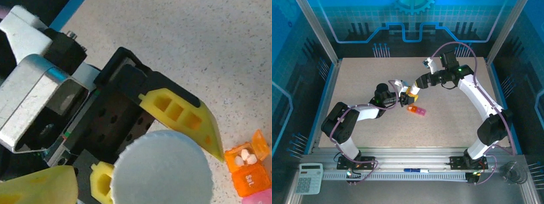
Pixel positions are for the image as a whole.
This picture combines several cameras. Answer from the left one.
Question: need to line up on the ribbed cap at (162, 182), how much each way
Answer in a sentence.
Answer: Depth aside, aligning with the ribbed cap at (162, 182) needs a move of 0.6 cm left and 0.8 cm down.

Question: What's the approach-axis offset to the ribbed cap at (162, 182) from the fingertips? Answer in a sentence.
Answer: Moving straight along its axis, the tool tip reaches the level of the ribbed cap at (162, 182) after 0.5 cm.

